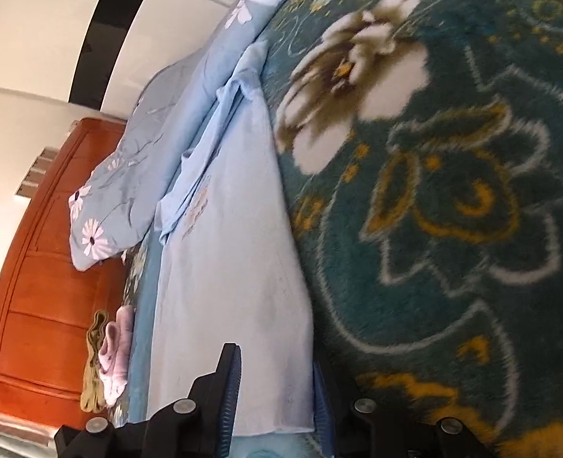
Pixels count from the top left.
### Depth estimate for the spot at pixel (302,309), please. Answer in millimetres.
129 mm from the camera.

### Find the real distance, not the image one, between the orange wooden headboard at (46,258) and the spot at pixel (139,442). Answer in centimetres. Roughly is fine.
The distance is about 130 cm.

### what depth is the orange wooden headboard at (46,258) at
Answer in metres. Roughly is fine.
About 0.93 m.

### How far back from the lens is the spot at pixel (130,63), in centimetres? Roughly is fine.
The camera is 151 cm from the spot at pixel (130,63).

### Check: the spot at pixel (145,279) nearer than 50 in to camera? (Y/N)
Y.

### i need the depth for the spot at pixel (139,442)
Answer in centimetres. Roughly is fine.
6 cm or so.

